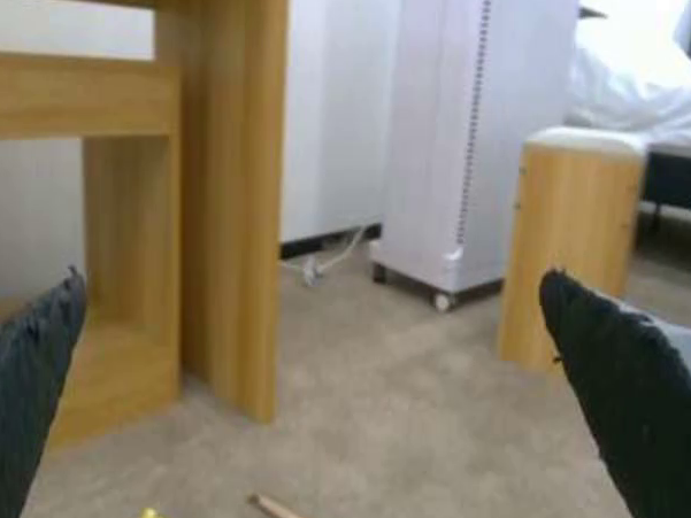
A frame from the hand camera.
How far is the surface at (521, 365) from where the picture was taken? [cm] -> 136.3 cm
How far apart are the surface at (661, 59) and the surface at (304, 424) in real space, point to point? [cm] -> 198.7 cm
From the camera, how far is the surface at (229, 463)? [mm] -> 898 mm
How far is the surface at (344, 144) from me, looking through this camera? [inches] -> 80.3 in
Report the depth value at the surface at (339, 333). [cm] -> 142.6 cm
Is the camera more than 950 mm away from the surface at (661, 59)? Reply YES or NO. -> YES
